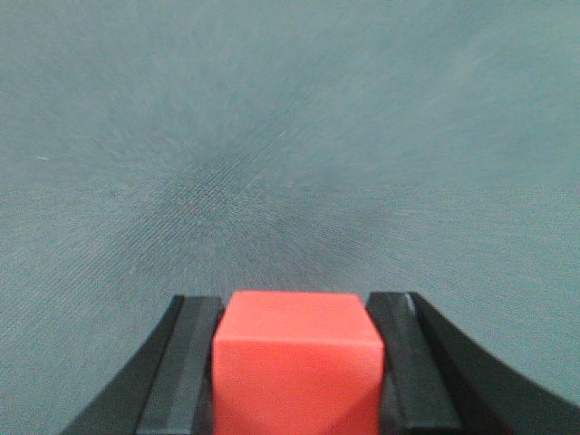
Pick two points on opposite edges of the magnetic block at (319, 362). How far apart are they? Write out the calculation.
True span ≈ 3.4 cm
Opposite edges: (212, 362), (383, 362)
Apparent span = 383 - 212 = 171 px
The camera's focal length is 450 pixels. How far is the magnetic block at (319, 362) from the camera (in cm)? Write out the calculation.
Depth = focal length * true span / apparent span = 450 * 3.4 / 171 = 8.9 cm
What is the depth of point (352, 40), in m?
0.29
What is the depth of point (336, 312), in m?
0.10
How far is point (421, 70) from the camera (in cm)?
28.5
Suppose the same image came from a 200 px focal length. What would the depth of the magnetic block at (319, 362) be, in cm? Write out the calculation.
Depth = focal length * true span / apparent span = 200 * 3.4 / 171 = 4.0 cm
